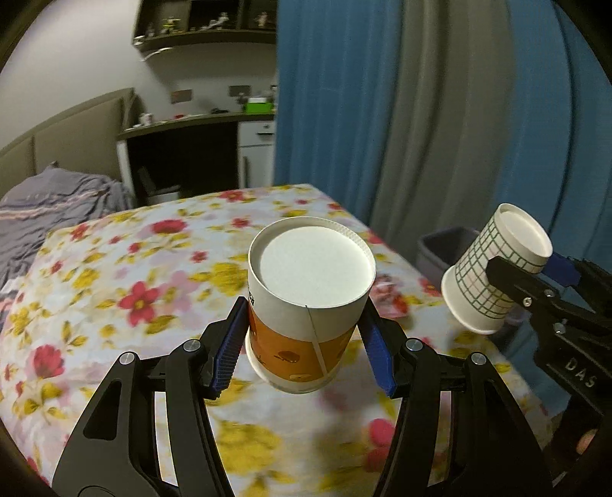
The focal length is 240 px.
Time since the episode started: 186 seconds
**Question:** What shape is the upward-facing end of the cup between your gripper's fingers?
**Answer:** It is round.

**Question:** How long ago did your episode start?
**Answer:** It started 186 seconds ago.

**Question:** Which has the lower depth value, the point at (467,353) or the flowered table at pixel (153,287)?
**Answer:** the point at (467,353)

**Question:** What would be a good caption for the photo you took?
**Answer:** A robot gripper holds an upside-down paper cup above a floral surface while a second gripper holds another cup.

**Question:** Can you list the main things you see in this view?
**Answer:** I see paper cups, black grippers, a floral-patterned surface, blue and grey curtains, a bed, a desk and a wall shelf.

